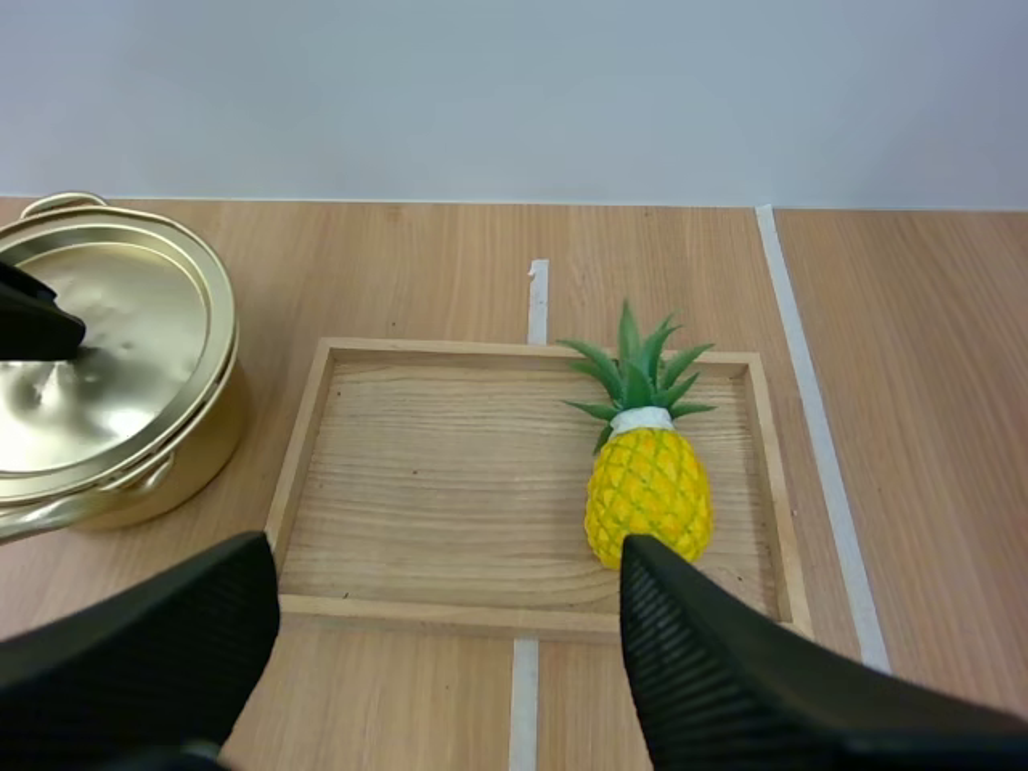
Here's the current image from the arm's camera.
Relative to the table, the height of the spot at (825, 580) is 0.0 inches.
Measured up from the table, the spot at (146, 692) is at 9.1 inches.
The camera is 12.5 inches above the table.
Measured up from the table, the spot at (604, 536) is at 1.9 inches.
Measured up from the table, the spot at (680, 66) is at 4.2 inches.
